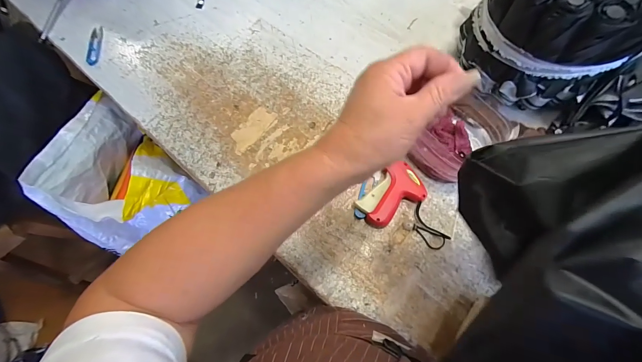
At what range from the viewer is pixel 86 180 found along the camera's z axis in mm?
685

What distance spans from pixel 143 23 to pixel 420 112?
2.595 feet

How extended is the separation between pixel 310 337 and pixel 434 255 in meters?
0.266

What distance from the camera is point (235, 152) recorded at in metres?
0.559

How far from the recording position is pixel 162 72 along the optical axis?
0.643 m

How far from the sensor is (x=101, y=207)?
643 millimetres

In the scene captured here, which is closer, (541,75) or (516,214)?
(516,214)

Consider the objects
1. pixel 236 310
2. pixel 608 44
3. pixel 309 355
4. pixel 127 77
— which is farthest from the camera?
pixel 236 310

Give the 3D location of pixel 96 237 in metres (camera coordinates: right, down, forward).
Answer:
(-0.518, 0.131, 0.660)

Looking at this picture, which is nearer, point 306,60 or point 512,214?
point 512,214

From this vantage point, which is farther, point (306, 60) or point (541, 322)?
point (306, 60)

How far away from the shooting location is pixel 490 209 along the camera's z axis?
237 mm

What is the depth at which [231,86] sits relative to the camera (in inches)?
24.49

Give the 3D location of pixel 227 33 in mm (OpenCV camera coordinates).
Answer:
(-220, -347, 676)

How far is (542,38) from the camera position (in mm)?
417

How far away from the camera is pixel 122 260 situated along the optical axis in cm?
21.6

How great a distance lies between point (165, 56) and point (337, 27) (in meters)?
0.408

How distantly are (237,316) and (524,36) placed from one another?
3.985 ft

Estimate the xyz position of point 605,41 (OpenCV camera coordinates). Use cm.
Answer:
(38.3, -18.8, 38.6)

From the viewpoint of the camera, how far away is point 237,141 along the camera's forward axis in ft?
1.870

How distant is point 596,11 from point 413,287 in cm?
45.4

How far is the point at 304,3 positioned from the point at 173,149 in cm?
47.7

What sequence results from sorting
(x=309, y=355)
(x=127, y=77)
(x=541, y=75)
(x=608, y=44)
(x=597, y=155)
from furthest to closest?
(x=127, y=77) → (x=541, y=75) → (x=608, y=44) → (x=309, y=355) → (x=597, y=155)
